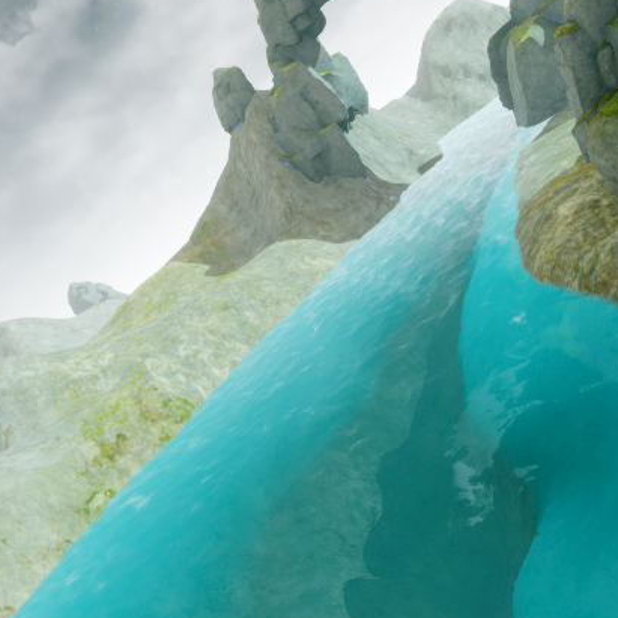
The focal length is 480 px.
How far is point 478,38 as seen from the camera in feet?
215

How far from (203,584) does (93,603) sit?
389 centimetres

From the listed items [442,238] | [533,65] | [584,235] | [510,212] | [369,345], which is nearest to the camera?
[584,235]

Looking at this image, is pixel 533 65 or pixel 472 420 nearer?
pixel 472 420

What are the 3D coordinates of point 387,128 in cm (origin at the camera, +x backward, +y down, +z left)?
(-4919, -1834, -799)

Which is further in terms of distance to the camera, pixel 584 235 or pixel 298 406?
pixel 298 406

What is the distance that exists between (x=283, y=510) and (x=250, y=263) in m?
20.1

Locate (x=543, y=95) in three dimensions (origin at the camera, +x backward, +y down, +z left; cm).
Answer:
(-3135, -1387, -1528)

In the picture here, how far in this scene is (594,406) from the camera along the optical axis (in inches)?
455

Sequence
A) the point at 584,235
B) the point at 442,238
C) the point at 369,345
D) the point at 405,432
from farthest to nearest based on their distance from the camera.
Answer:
the point at 442,238
the point at 369,345
the point at 405,432
the point at 584,235

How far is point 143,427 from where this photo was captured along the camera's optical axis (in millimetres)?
24089

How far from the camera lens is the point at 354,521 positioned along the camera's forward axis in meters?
20.4

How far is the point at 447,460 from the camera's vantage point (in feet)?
70.3

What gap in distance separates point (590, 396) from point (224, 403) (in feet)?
59.9

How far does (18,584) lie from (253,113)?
39.6m

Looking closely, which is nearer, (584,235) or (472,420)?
(584,235)

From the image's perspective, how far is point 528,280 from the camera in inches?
593

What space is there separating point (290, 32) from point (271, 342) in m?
30.4

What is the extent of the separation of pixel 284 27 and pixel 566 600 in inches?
1836

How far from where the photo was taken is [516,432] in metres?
14.4

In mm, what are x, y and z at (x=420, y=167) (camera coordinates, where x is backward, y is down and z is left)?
(-45740, -13382, -10581)

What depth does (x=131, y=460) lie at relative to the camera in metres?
23.1

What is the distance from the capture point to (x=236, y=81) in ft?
154
